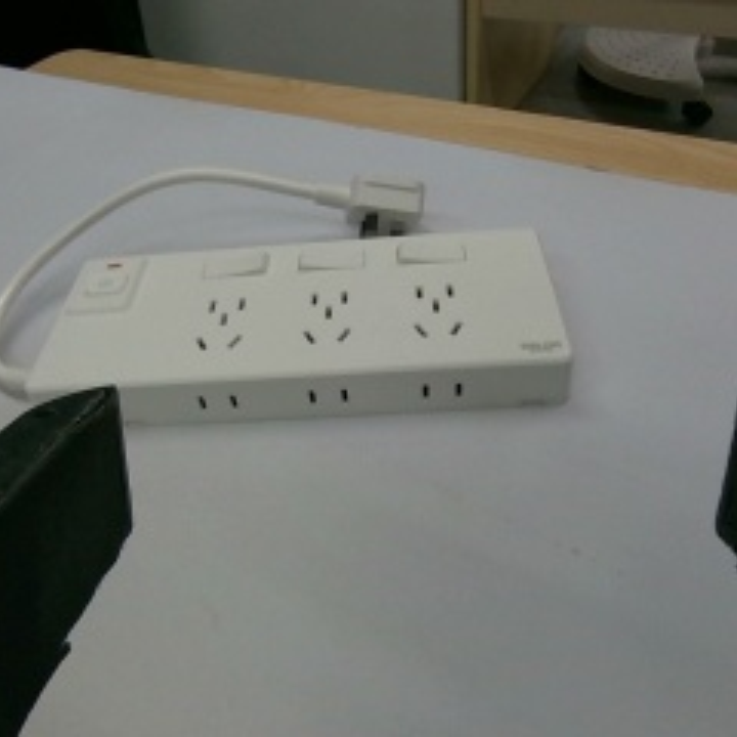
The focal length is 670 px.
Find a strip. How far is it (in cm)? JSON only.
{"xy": [327, 330], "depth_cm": 26.7}
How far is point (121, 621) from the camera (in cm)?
21.3
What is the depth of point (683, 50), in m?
1.662
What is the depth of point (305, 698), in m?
0.191
